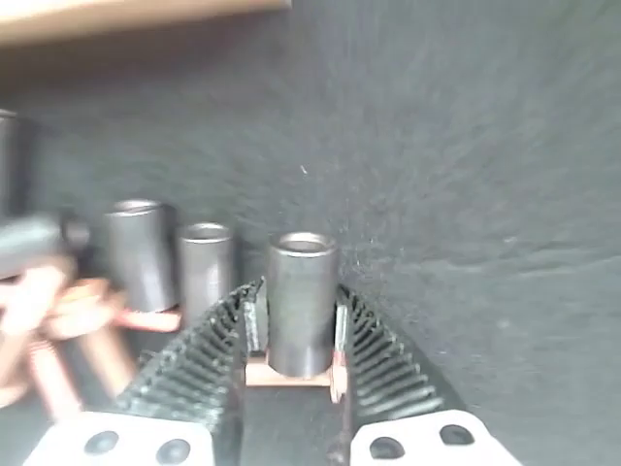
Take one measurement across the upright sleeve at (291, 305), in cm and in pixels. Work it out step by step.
Real span ≈ 1.8 cm
Edges: (268, 305), (334, 305)
Apparent span = 334 - 268 = 66 px
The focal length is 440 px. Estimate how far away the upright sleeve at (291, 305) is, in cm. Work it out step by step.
Depth = focal length * real span / apparent span = 440 * 1.8 / 66 = 12.0 cm
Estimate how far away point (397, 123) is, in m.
0.142
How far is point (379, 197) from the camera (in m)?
0.151
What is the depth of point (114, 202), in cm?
15.5
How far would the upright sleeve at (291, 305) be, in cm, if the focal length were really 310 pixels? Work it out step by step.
Depth = focal length * real span / apparent span = 310 * 1.8 / 66 = 8.5 cm
